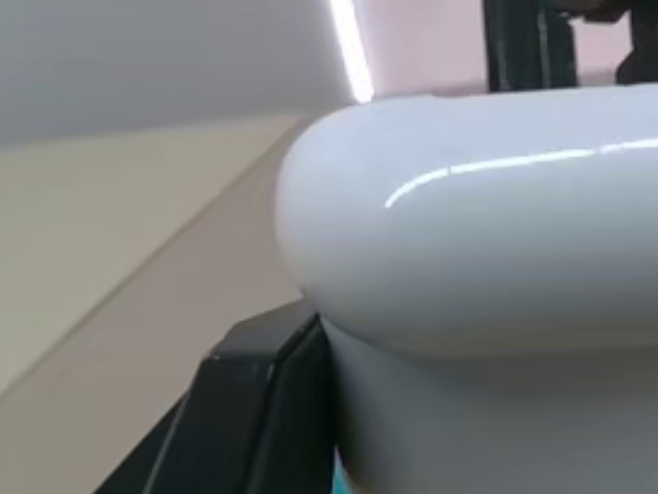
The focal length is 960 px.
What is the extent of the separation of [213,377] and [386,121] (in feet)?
0.085

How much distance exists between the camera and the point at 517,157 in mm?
75

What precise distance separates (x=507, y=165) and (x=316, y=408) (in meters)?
0.031

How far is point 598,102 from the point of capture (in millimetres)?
77

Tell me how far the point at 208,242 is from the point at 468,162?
517 mm

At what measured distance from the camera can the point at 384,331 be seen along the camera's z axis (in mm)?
79

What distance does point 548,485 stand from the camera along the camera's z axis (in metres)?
0.088

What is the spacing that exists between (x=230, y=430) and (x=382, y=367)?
19 mm

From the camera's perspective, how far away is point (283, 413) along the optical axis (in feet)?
0.260

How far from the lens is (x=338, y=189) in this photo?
7.7cm

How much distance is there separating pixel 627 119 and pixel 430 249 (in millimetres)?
19

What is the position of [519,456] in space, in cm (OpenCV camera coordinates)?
(1.8, 2.0, 8.8)

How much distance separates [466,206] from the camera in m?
0.074

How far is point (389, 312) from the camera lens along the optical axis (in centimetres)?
7.7

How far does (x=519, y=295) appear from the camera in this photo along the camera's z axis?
7.5 cm

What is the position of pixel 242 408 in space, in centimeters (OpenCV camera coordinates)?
(-0.7, 1.3, 7.8)

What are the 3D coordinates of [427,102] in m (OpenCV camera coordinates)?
(0.009, -0.012, 0.082)
